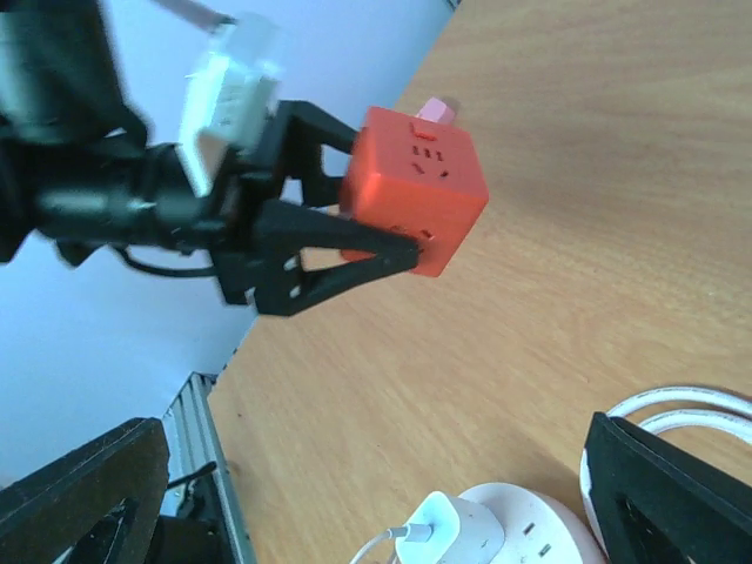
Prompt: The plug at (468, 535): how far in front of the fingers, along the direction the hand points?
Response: 3.2 in.

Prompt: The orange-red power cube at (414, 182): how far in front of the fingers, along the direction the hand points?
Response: 5.2 in.

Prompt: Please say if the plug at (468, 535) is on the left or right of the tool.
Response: Right.

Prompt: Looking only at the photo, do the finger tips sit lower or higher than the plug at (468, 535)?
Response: Higher.

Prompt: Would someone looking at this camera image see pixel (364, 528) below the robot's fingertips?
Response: Yes.

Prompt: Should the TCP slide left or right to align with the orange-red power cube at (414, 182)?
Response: Right.

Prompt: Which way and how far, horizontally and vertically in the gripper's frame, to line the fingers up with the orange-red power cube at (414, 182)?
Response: Right 0.6 in; up 0.8 in.

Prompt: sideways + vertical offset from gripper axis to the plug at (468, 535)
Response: Right 1.9 in; down 5.8 in.

